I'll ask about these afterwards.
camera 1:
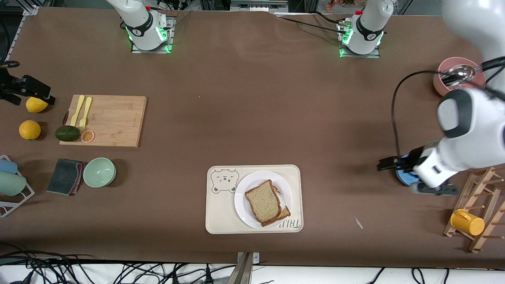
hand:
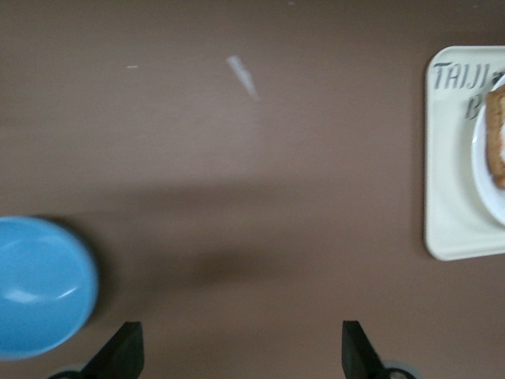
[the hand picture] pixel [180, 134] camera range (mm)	371
